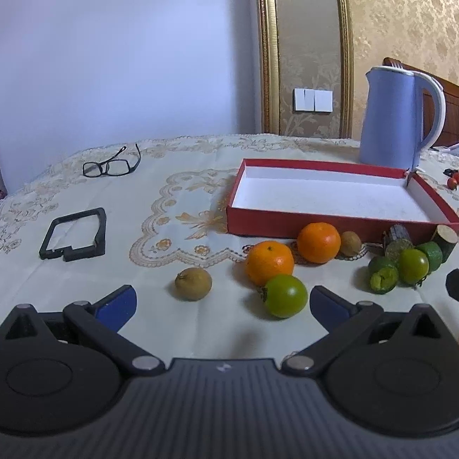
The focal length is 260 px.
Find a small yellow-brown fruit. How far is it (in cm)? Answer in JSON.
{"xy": [192, 282], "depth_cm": 20.7}
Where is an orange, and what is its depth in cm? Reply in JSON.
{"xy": [270, 258], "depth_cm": 21.4}
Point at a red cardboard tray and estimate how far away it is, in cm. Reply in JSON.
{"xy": [276, 196], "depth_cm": 37.6}
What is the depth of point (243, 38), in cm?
84.2
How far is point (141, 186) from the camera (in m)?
0.440
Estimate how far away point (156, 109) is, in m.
0.941
